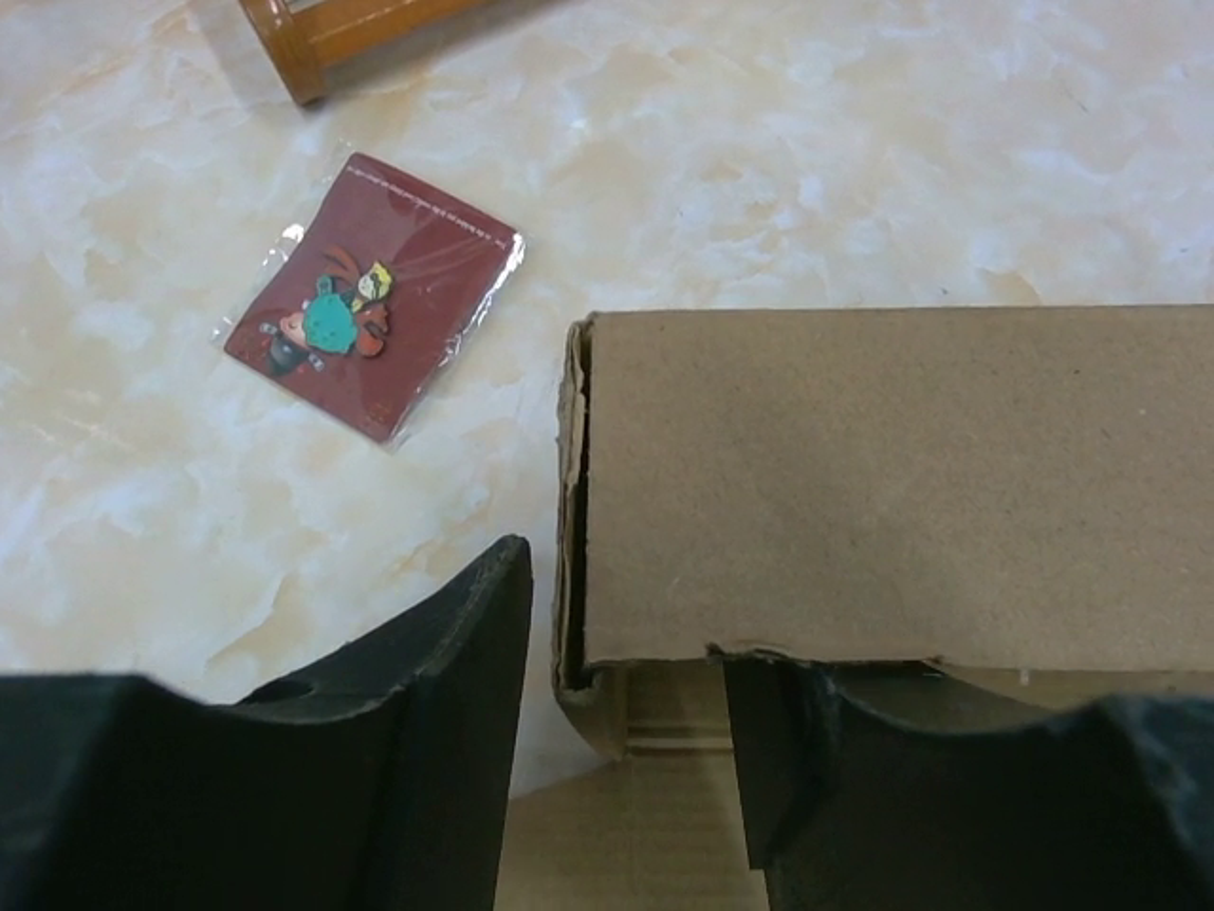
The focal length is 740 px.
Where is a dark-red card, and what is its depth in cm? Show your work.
Location: (399, 266)
Edge pixels: (305, 398), (444, 195)
Size in pixels = √((444 − 305)² + (398 − 195)²) = 246 px
Actual size ≈ 6.9 cm
Depth = focal length × actual size ÷ size in pixels = 740 × 6.9 ÷ 246 = 20.8 cm
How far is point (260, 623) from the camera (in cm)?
17.9
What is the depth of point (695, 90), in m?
0.240
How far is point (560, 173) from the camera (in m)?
0.229
